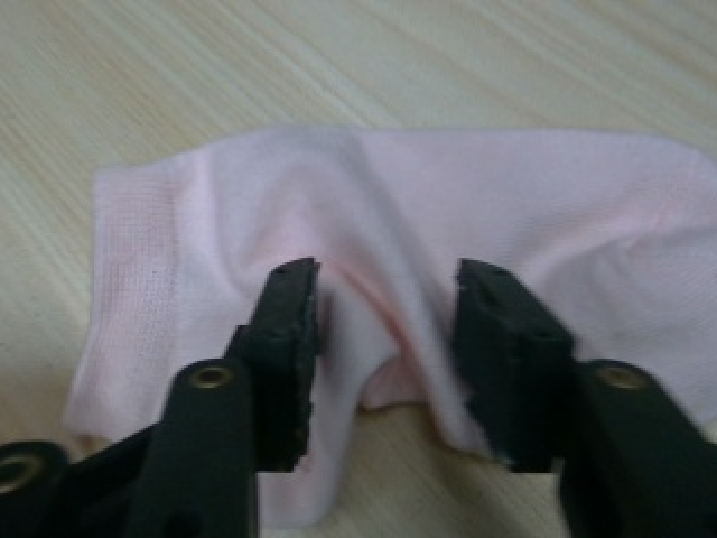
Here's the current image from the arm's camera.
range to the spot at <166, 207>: 12.1 cm
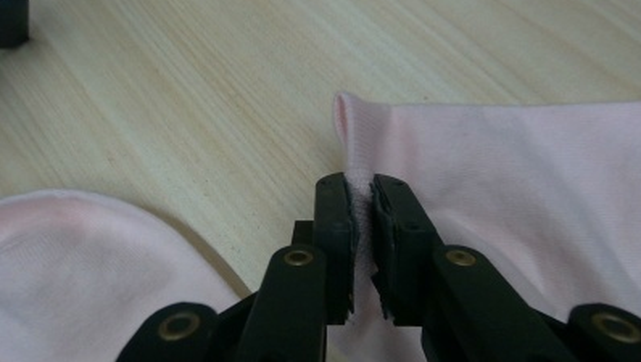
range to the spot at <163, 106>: 13.5 cm
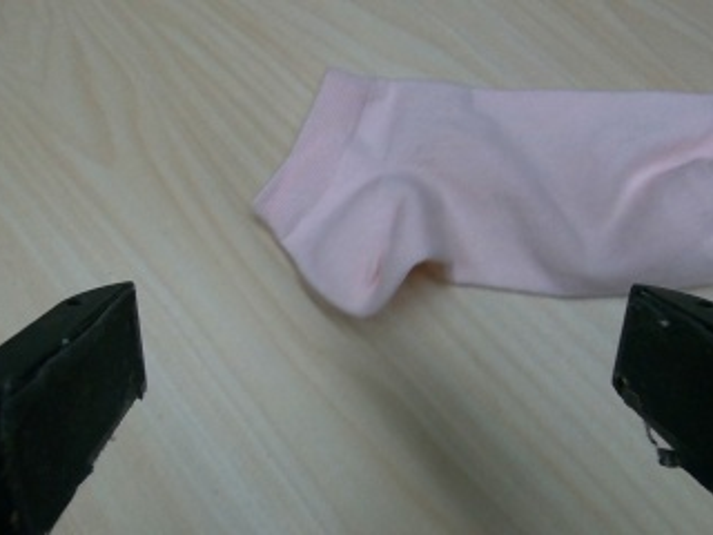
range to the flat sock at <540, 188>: 17.1 cm
